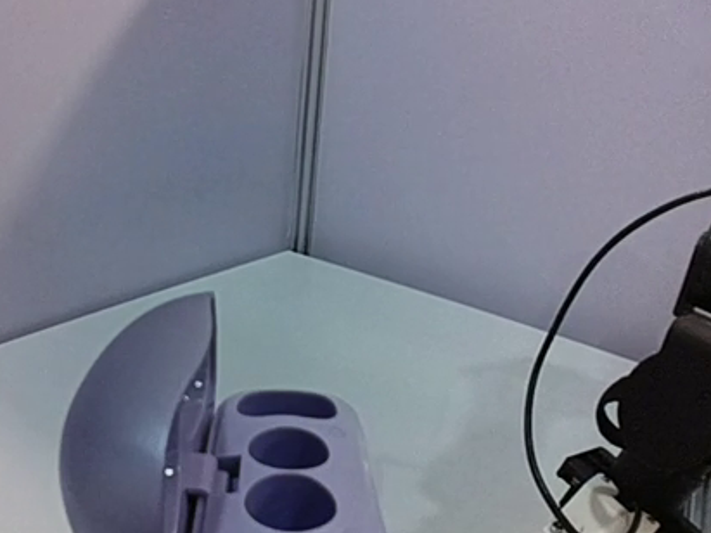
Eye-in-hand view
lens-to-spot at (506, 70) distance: 862 mm
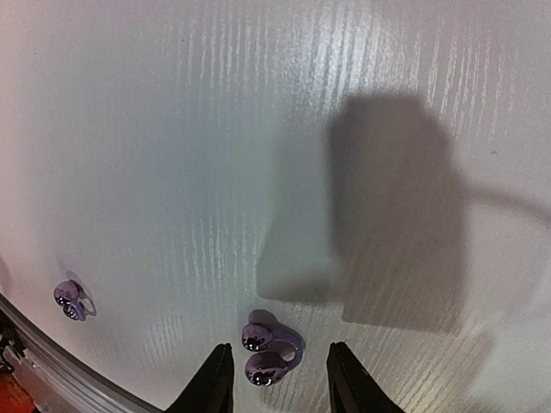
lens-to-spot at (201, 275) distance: 120 mm
